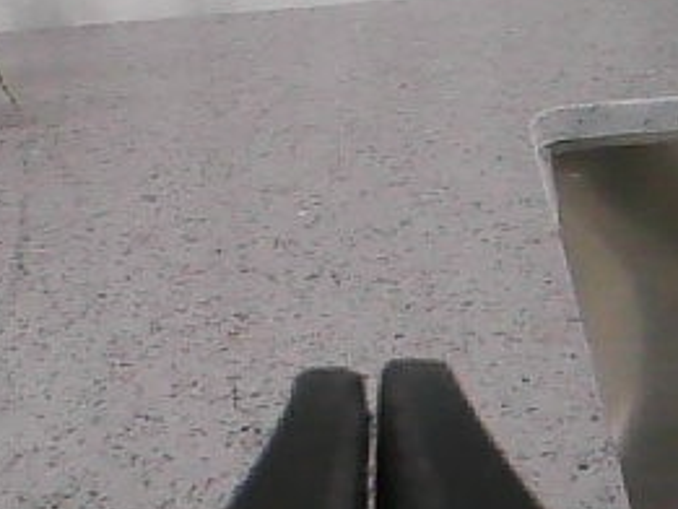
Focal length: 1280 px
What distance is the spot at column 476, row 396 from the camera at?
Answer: 13.3 in.
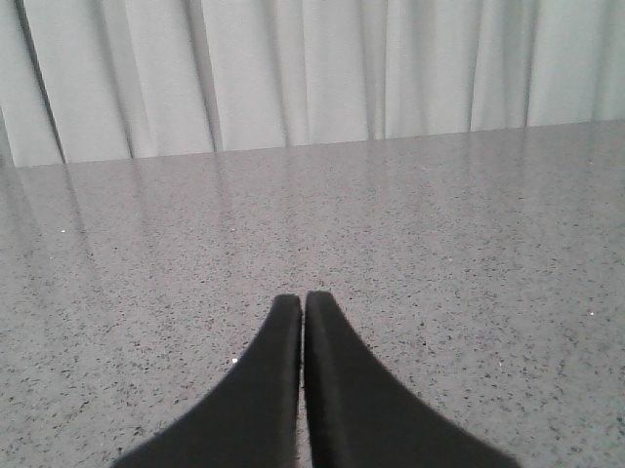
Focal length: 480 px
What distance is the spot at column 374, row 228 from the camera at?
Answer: 17.6 in.
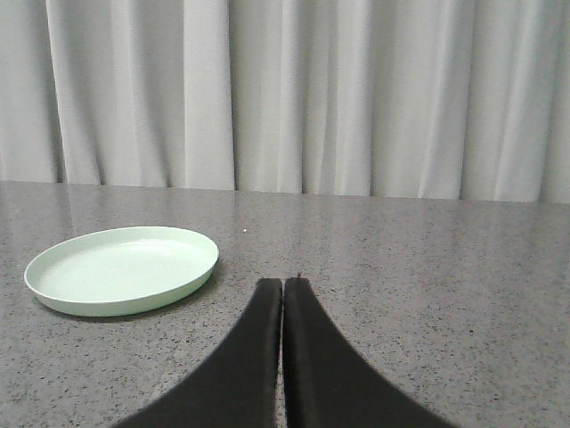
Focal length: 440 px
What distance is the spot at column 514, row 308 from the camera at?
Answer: 15.5 in.
